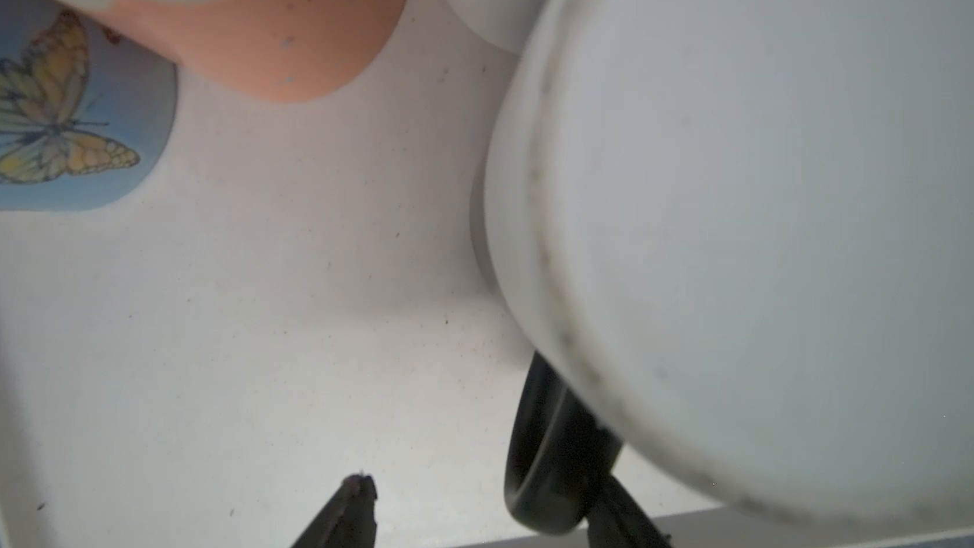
[request] Work out how far the gripper fingertips are from the black handle. Write 'N/A' for anything that's not in the picture.
[reply] ~0.8 inches
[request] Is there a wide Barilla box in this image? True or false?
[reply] false
